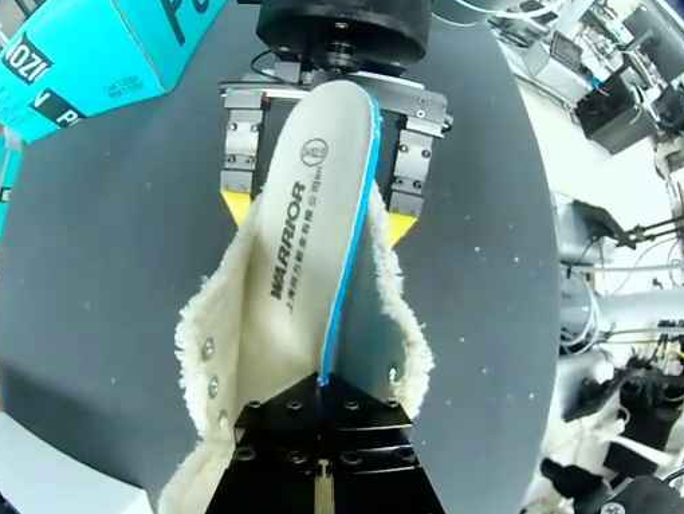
Which is more close to camera, the spot at pixel (x=420, y=86) or the spot at pixel (x=140, y=79)?
It looks like the spot at pixel (x=420, y=86) is nearer.
What's the as-the-crow-flies distance from the spot at pixel (x=303, y=400) to the spot at pixel (x=420, y=86)?
It comes to 0.16 m.
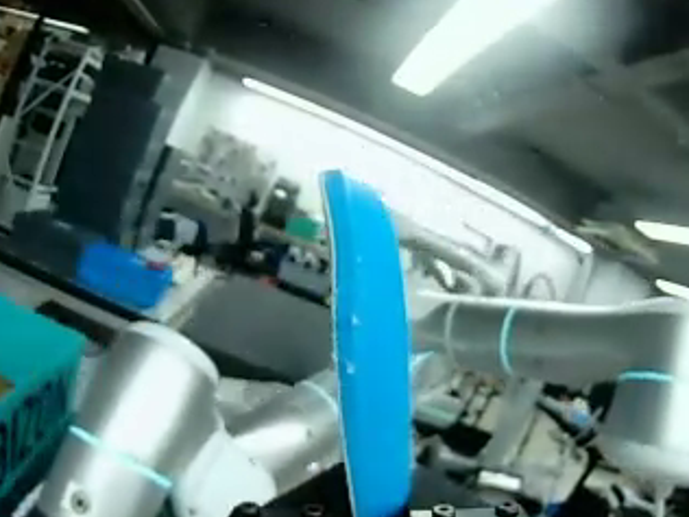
Which is more close to camera, the spot at pixel (x=454, y=99) or the spot at pixel (x=620, y=9)?
It looks like the spot at pixel (x=620, y=9) is nearer.
What's the as-the-crow-flies distance from the spot at pixel (x=121, y=439) to the spot at pixel (x=513, y=341)?
It comes to 0.44 m.
